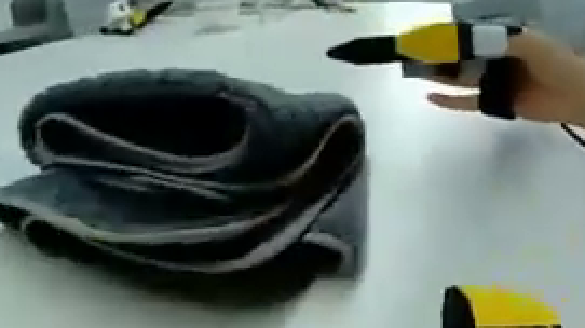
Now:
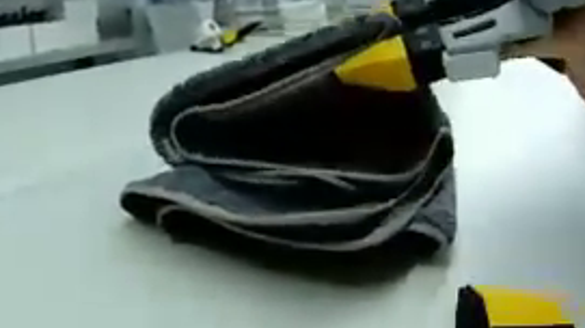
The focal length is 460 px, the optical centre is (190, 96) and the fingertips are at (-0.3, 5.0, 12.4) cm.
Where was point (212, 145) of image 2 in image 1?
[81, 149]
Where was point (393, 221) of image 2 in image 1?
[282, 233]
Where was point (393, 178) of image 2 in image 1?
[274, 185]
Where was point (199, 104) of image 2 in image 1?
[61, 111]
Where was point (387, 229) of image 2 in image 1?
[275, 243]
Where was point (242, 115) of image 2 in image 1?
[109, 120]
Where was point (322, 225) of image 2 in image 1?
[190, 244]
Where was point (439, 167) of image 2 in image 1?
[339, 165]
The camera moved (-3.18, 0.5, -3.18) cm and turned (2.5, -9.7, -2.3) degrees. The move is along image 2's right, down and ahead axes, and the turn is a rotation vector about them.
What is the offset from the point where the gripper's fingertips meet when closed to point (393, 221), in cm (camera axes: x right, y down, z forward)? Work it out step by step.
In image 1: (282, 233)
Lens distortion: too large to triangulate
Depth by eye ≈ 21.9 cm
Right of the camera ≈ 10.7 cm
Down from the camera ≈ 6.6 cm
Offset = (right, down, depth) - fingertips = (10.7, 6.6, 21.9) - (-0.3, 5.0, 12.4) = (11.0, 1.6, 9.5) cm
Is that point where the fingertips would close? no
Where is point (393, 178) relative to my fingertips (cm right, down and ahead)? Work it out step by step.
In image 1: (274, 185)
Lens distortion: too large to triangulate
Depth by eye ≈ 23.6 cm
Right of the camera ≈ 11.4 cm
Down from the camera ≈ 4.6 cm
Offset = (right, down, depth) - fingertips = (11.4, 4.6, 23.6) - (-0.3, 5.0, 12.4) = (11.7, -0.4, 11.2) cm
Is that point where the fingertips would close? no
